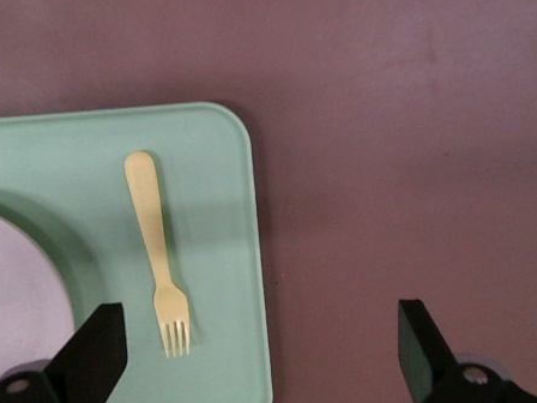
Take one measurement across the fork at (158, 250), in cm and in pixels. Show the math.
Physical size ≈ 16.2 cm
Endpoints: (135, 153), (183, 355)
Apparent size = √((183 - 135)² + (355 - 153)²) = 208 px
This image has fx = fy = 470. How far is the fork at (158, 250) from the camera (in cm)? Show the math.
Depth = focal length · physical size / apparent size = 470 · 16.2 / 208 = 36.6 cm
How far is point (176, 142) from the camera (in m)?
0.341
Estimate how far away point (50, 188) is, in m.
0.344
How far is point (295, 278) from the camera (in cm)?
35.8
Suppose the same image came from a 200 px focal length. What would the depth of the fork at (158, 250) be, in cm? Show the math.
Depth = focal length · physical size / apparent size = 200 · 16.2 / 208 = 15.6 cm
